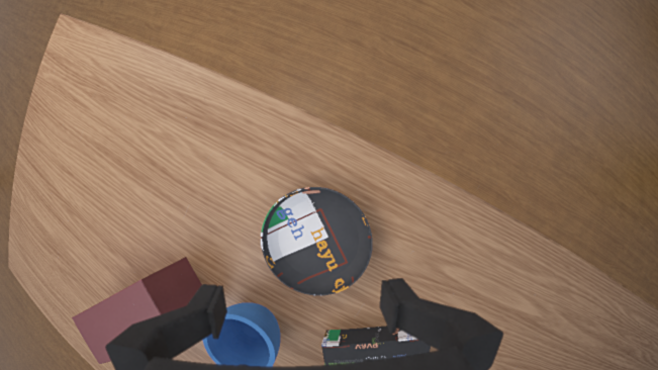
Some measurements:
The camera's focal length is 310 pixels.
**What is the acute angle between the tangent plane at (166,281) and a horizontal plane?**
90 deg

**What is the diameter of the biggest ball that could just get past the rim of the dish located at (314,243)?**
3.8 in

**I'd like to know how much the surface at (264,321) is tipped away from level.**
85 deg

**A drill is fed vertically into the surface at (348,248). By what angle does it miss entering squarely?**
0 deg

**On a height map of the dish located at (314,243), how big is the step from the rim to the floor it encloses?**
0.5 in

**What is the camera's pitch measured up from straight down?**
9 deg

